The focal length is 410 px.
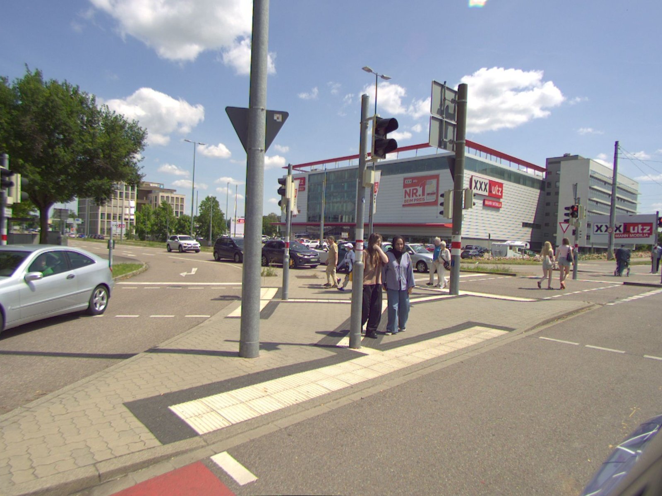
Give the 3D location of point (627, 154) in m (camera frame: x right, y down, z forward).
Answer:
(29.99, -9.15, 44.20)

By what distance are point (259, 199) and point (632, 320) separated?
781cm

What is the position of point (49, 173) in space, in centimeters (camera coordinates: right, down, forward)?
(-1615, -410, 2234)

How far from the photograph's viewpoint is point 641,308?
399 inches

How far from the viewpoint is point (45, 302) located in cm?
653

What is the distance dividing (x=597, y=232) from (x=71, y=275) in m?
76.4

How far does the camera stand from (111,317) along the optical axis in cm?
766

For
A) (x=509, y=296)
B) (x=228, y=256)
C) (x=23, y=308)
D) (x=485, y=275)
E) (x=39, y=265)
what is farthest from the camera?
(x=228, y=256)

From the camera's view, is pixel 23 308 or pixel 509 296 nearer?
pixel 23 308

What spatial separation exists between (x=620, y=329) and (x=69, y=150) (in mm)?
27259

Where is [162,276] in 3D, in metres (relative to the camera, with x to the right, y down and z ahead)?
(-6.88, 1.12, 16.33)

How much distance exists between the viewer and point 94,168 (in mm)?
23852

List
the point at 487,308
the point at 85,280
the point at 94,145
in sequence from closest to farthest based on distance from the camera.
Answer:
the point at 85,280, the point at 487,308, the point at 94,145

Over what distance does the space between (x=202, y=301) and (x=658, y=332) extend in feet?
29.9

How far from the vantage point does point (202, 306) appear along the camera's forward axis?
9304mm

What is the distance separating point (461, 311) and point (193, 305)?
237 inches

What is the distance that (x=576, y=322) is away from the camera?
27.2 feet

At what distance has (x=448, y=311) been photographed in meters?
9.09

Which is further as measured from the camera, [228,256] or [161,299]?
[228,256]

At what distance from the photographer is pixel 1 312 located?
565cm

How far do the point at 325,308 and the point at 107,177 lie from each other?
20497mm

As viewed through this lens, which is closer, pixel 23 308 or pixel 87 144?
pixel 23 308

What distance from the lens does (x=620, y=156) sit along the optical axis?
4402 centimetres
